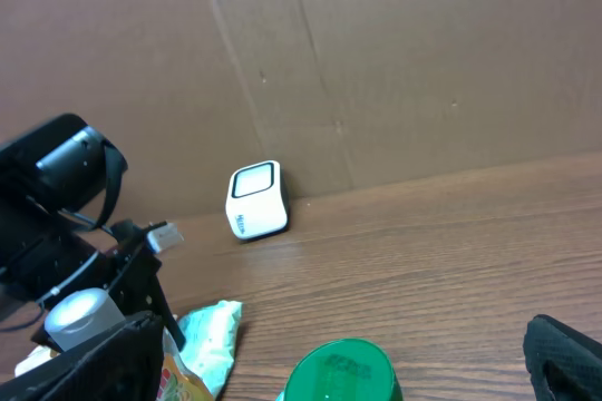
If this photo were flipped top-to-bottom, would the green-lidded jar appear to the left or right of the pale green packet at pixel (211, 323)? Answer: right
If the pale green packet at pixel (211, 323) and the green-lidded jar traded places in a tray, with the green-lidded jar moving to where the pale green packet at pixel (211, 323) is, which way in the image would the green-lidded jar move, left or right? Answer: left
